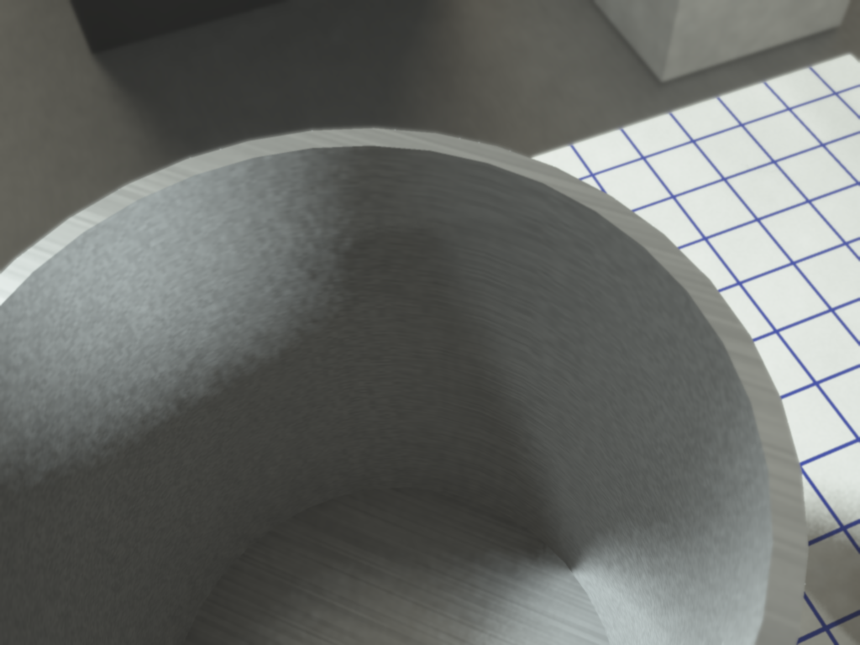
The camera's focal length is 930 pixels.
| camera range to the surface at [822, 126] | 0.250 m |
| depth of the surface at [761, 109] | 0.254 m |
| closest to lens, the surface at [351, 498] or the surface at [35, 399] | The surface at [35, 399] |
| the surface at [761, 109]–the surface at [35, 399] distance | 0.210 m |
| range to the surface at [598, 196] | 0.105 m |
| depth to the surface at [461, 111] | 1.290 m |
